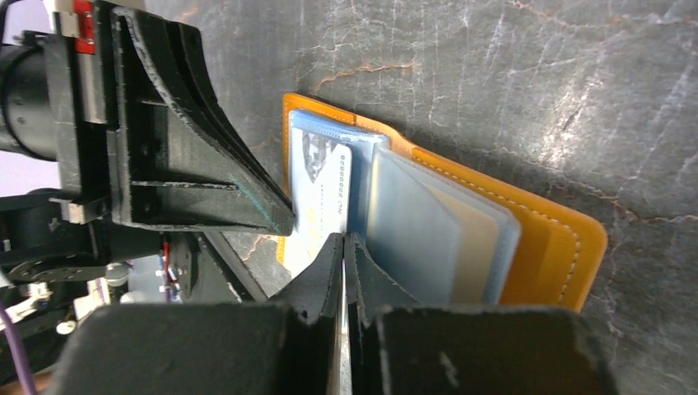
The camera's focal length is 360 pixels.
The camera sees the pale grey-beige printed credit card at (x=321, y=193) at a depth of 16.3 cm.
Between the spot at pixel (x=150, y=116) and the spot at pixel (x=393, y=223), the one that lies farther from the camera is the spot at pixel (x=150, y=116).
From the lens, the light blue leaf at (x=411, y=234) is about 12.8 cm away.
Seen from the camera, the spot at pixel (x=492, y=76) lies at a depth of 10.9 cm.
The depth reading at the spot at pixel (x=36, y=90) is 16.1 cm.
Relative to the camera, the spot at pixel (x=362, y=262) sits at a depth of 10.6 cm.
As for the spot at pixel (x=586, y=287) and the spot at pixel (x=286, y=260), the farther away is the spot at pixel (x=286, y=260).
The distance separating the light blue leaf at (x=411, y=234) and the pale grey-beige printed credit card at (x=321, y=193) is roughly 5.2 cm.
